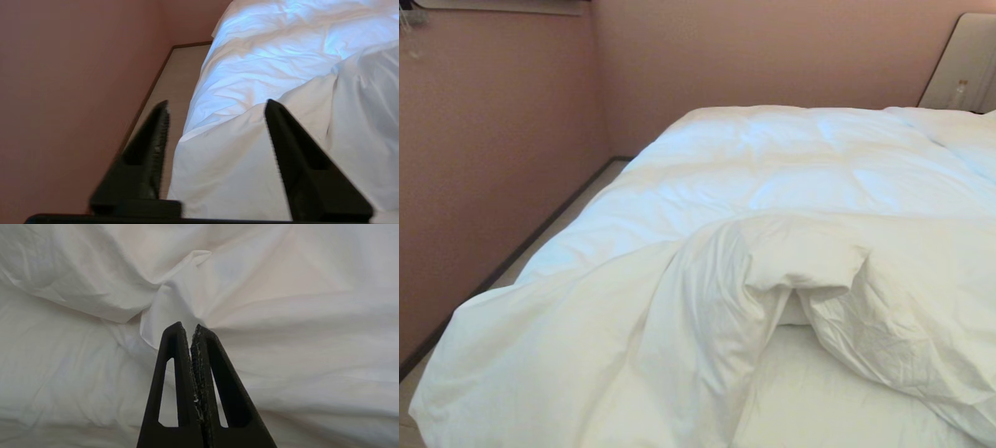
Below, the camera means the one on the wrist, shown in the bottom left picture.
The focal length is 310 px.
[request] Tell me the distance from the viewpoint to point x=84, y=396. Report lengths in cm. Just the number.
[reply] 26.3
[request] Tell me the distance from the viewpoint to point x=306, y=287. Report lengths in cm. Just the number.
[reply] 25.1
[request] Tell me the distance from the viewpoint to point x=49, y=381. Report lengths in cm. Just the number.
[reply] 26.7
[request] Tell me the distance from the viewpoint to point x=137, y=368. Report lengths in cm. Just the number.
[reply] 27.0
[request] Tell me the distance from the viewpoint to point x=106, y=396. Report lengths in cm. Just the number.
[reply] 26.3
